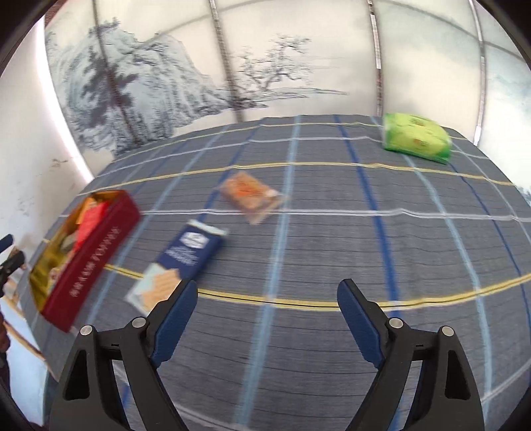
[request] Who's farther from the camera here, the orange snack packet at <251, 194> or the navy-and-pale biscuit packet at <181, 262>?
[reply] the orange snack packet
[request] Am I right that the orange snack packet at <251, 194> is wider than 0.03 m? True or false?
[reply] true
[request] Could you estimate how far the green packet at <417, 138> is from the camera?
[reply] approx. 0.257 m
